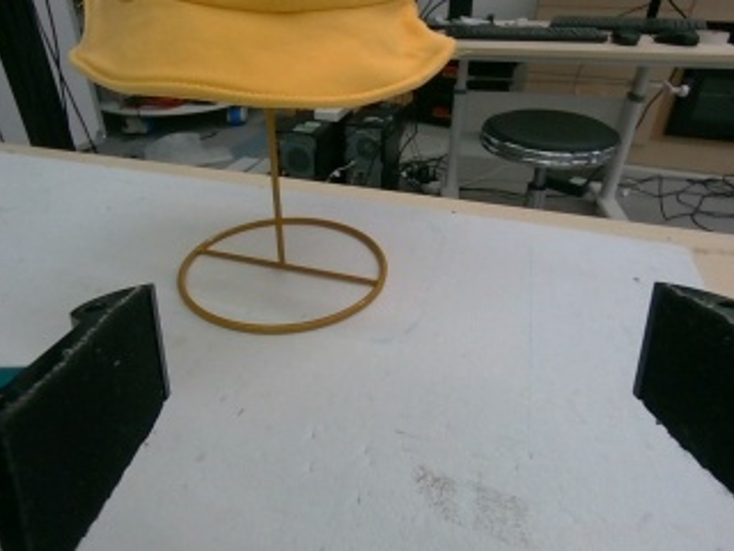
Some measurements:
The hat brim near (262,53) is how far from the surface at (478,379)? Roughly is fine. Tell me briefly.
206 millimetres
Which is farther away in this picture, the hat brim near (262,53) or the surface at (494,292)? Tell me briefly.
Probably the surface at (494,292).
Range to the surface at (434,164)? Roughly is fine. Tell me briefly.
Estimated at 2243 millimetres.
